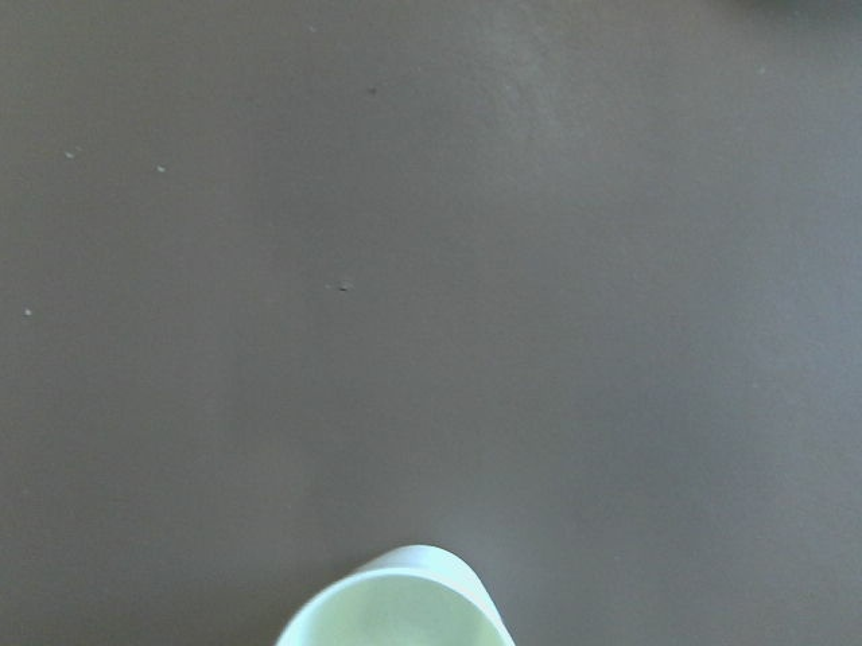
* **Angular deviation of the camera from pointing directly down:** 8°
